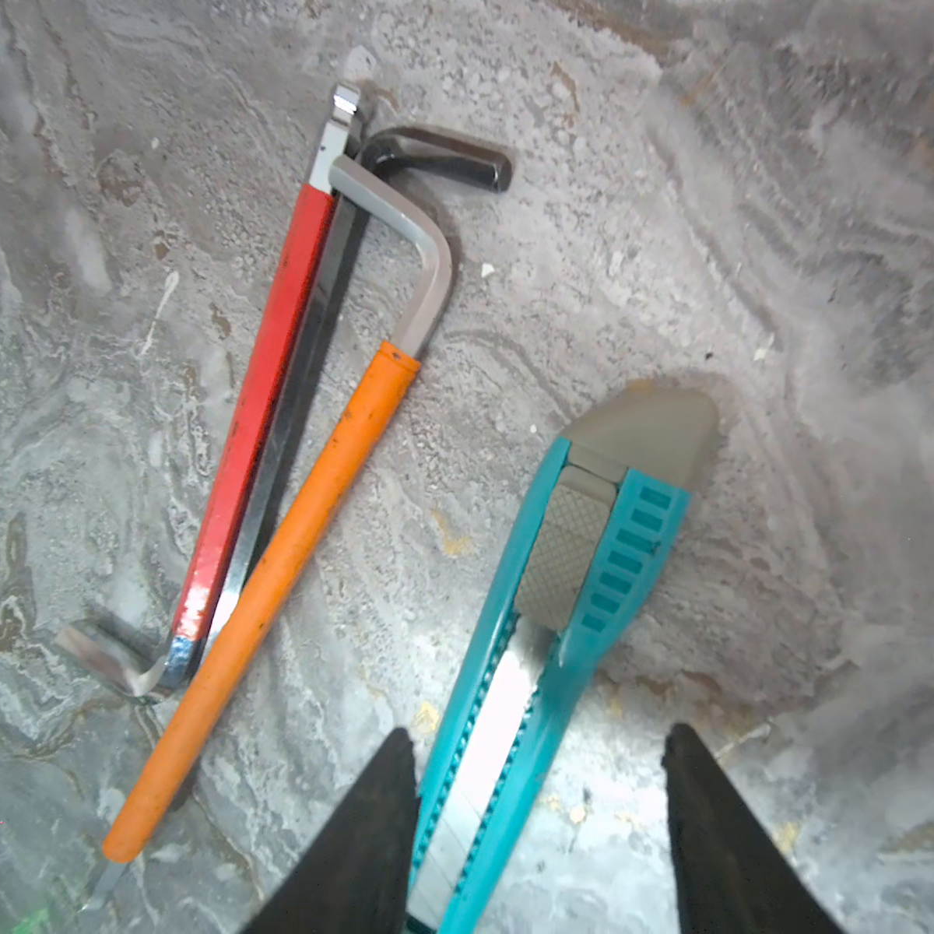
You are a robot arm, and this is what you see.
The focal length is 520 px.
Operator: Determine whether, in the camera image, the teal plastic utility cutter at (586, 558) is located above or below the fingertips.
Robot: above
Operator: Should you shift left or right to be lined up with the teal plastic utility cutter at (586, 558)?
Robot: right
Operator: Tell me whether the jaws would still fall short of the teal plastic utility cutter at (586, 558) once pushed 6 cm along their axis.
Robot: no
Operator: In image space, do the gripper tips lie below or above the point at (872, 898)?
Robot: above
